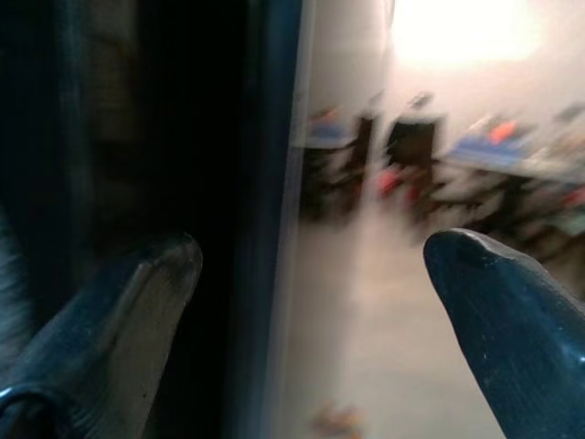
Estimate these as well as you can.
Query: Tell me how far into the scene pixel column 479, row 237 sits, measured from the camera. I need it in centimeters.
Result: 8.0 cm.
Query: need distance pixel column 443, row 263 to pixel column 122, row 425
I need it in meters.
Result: 0.076 m.
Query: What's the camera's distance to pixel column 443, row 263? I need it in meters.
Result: 0.091 m.
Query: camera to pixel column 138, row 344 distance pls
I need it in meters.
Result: 0.067 m.
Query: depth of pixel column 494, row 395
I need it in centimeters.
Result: 7.0 cm.
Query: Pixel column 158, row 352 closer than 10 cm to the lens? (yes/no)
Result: Yes.
